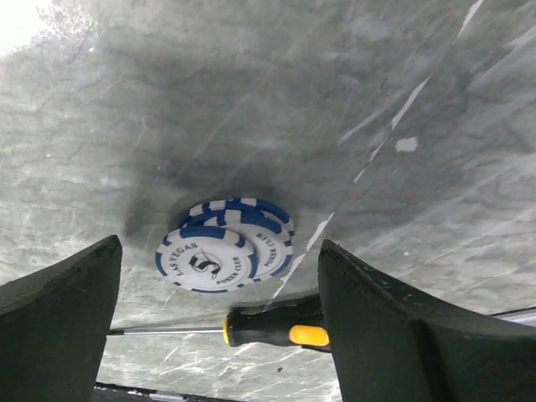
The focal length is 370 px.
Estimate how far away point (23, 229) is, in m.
0.15
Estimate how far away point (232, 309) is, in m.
0.20
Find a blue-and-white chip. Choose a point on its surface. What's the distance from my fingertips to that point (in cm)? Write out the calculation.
Where the fingertips would meet: pixel (219, 243), depth ≈ 14.9 cm
Blue-and-white chip: pixel (207, 258), depth ≈ 13.9 cm
Ahead = object depth - fingertip depth = 13.9 - 14.9 = -1.0 cm
Right of the fingertips ≈ -0.4 cm
Down from the fingertips ≈ 0.4 cm
Total distance = √(ahead² + right² + down²) = √((-1.0)² + (-0.4)² + 0.4²) = 1.1 cm
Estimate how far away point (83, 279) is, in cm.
10.9
